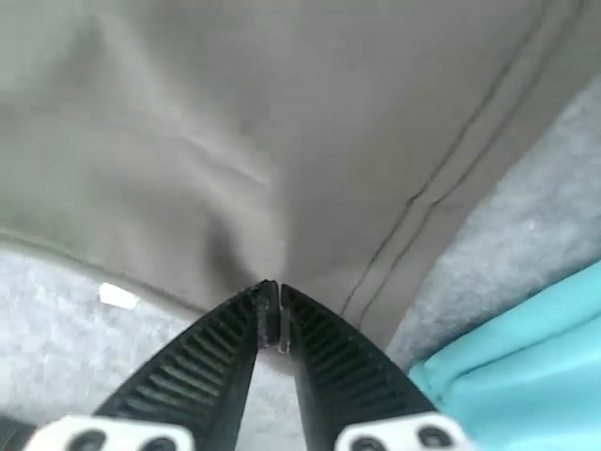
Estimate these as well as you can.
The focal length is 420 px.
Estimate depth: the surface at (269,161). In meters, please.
I'd estimate 0.122 meters.

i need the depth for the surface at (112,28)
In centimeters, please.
Approximately 10.7 centimeters.

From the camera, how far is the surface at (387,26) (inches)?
It's roughly 4.0 inches from the lens.

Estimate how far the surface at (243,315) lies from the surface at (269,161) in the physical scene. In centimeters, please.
Best guess: 4.4 centimeters.

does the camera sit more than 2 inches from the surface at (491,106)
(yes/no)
yes

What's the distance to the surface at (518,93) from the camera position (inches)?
4.2 inches.

